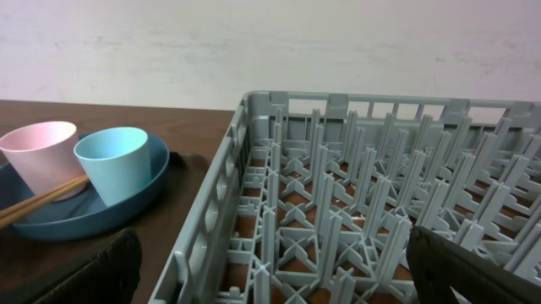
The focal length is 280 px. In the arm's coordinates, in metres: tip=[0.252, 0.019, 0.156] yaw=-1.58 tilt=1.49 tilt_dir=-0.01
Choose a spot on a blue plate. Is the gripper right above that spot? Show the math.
Blue plate: pixel (81, 219)
Spot straight below the gripper: below the image
Error right in the image: about -0.186 m
Error up in the image: about 0.135 m
Image right, in the arm's axes = (cos(yaw), sin(yaw)) = (cos(-1.58), sin(-1.58)) = (-0.009, -1.000)
Image up, in the arm's axes = (-sin(yaw), cos(yaw)) = (1.000, -0.009)
Move = error right * image right + error up * image up = -0.186 * (-0.009, -1.000) + 0.135 * (1.000, -0.009) = (0.137, 0.185) m
Target = tip + move = (0.252, 0.019) + (0.137, 0.185) = (0.389, 0.204) m
Length of the move = sqrt(0.137^2 + 0.185^2) = 0.230 m
Lined up (within 0.02 m)? 0.230 >= 0.02, so no
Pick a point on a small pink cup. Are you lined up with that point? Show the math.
Small pink cup: pixel (51, 163)
Spot straight below the gripper: below the image
Error right in the image: about -0.250 m
Error up in the image: about 0.199 m
Image right, in the arm's axes = (cos(yaw), sin(yaw)) = (cos(-1.58), sin(-1.58)) = (-0.009, -1.000)
Image up, in the arm's axes = (-sin(yaw), cos(yaw)) = (1.000, -0.009)
Move = error right * image right + error up * image up = -0.250 * (-0.009, -1.000) + 0.199 * (1.000, -0.009) = (0.201, 0.248) m
Target = tip + move = (0.252, 0.019) + (0.201, 0.248) = (0.453, 0.267) m
Length of the move = sqrt(0.201^2 + 0.248^2) = 0.319 m
Lined up (within 0.02 m)? 0.319 >= 0.02, so no
